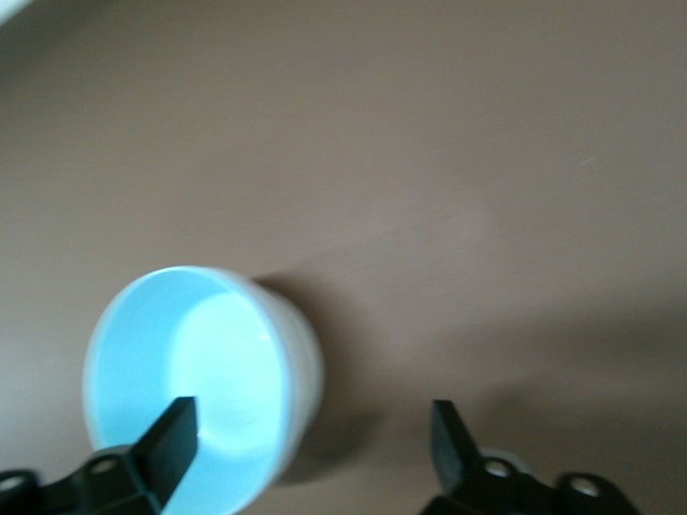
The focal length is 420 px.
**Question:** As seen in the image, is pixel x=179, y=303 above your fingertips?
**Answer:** Yes.

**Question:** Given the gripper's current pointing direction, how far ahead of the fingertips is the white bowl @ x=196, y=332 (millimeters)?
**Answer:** About 86 mm.

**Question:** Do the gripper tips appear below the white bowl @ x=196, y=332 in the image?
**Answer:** Yes.

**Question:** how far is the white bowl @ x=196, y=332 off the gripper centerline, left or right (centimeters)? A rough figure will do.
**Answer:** Left 8 cm.

